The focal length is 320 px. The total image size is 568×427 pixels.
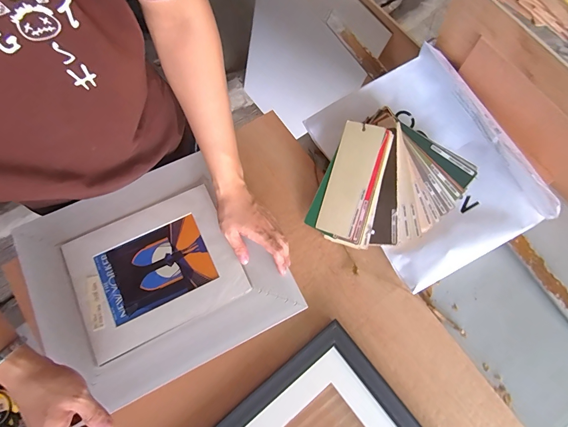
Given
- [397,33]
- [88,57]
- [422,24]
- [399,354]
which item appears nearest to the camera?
[88,57]

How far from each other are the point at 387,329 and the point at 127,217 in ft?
1.604

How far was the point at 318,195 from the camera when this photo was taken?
0.595 meters

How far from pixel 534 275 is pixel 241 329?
535 mm

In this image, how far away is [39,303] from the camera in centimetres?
50.3

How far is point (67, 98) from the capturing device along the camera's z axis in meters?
0.282

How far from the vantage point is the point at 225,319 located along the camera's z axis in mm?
507

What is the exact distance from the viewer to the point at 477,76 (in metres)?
0.631

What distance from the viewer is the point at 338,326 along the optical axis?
536 mm

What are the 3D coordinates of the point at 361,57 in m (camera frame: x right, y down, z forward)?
(0.166, -0.332, 0.681)

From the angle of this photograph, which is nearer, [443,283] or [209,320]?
[209,320]

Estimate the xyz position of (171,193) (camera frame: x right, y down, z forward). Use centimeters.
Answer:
(-19.6, -3.5, 55.7)

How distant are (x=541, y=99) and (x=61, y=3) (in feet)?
2.223

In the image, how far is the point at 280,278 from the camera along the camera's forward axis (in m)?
0.525

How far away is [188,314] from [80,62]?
377 mm

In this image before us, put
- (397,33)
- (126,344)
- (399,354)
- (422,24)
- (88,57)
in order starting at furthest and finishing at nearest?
1. (422,24)
2. (397,33)
3. (399,354)
4. (126,344)
5. (88,57)

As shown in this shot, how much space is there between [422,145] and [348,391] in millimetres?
439

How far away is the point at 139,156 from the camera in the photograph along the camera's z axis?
49.2 centimetres

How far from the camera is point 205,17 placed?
0.351 meters

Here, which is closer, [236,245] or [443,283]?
[236,245]

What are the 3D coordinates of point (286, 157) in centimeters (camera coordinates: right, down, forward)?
(0.4, -11.2, 63.7)

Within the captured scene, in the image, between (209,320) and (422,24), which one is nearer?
(209,320)

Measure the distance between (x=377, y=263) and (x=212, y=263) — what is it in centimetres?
29.5
